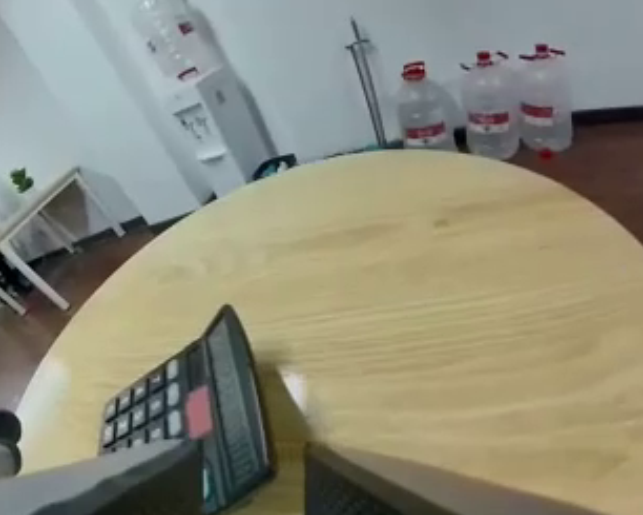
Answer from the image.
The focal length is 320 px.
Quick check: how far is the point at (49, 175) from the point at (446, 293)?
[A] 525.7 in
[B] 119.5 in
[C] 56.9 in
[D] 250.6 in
B
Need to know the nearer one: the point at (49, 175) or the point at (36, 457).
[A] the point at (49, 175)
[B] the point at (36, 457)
B
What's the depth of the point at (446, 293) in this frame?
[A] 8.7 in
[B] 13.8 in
A
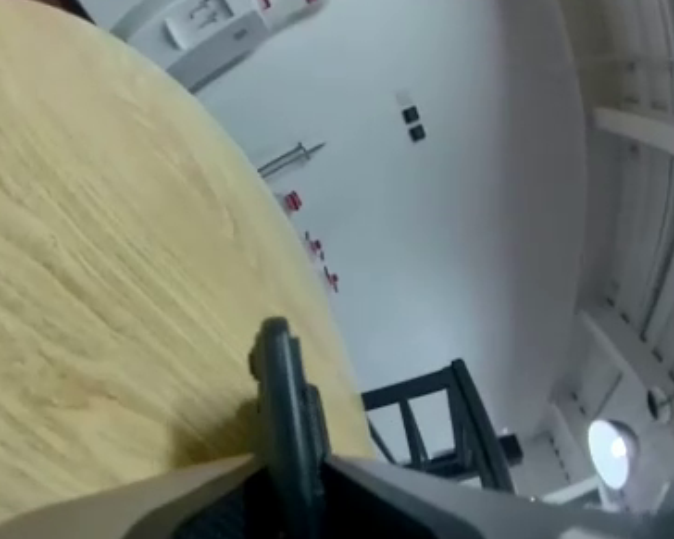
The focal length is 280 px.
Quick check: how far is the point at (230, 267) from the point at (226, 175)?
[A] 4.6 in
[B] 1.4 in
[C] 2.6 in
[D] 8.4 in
A
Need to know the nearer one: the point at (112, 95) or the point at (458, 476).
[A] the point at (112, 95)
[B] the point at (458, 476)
A
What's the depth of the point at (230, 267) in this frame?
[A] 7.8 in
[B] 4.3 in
A
